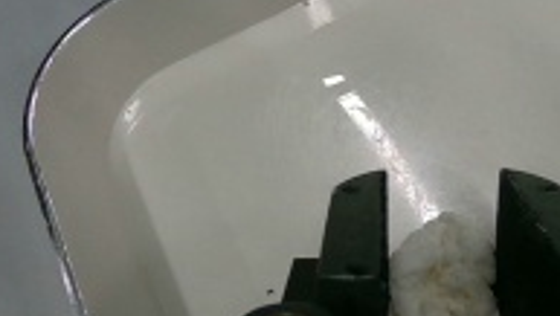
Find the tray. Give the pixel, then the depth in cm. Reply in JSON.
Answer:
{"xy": [213, 39], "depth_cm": 14.8}

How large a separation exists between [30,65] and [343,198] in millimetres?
100

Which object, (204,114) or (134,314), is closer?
(134,314)

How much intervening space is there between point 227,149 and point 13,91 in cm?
5.6

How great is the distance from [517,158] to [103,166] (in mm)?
83

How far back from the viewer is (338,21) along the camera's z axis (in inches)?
5.69

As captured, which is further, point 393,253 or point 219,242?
point 219,242

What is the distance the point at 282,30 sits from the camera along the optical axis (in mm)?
147

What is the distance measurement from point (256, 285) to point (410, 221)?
30mm

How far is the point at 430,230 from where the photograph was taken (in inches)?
3.62

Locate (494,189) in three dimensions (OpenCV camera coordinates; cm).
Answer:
(4.1, 0.6, 11.5)

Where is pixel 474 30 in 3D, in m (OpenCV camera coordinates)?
(0.043, -0.028, 0.135)

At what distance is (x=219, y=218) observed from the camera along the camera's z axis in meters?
0.12

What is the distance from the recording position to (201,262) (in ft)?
0.40

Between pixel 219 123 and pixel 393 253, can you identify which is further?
pixel 219 123

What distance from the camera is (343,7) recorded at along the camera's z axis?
0.15 m

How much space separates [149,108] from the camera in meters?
0.14

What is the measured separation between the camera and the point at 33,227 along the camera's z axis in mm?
137
